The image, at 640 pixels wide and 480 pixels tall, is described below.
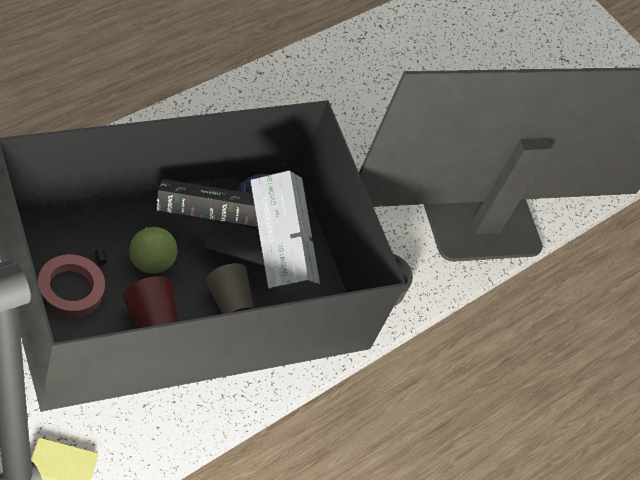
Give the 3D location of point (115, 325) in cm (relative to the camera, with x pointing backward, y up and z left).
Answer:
(-241.8, -14.8, 35.3)

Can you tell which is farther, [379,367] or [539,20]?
[379,367]

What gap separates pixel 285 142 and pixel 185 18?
1.545 m

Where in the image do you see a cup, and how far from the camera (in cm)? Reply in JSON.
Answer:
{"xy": [151, 302], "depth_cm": 236.7}

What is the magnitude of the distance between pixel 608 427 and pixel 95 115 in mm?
1580

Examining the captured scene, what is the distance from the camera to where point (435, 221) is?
2.711 m

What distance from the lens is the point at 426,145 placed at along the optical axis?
8.095ft

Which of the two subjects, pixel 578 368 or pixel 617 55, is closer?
pixel 617 55

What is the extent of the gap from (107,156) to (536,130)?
30.02 inches

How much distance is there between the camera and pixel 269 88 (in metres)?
2.812

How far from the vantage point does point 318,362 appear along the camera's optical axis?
2.480m

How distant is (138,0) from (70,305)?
72.03 inches

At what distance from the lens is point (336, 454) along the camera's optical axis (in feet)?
11.041

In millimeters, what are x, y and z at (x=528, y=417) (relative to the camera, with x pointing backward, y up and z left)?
(-3559, -451, -530)

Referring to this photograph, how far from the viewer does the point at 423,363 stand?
3.573m

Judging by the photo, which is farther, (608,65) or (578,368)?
(578,368)

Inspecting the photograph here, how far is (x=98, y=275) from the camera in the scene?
7.997ft

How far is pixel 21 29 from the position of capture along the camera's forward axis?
12.683 ft

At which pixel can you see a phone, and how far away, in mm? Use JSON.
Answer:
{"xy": [235, 242], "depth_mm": 2512}
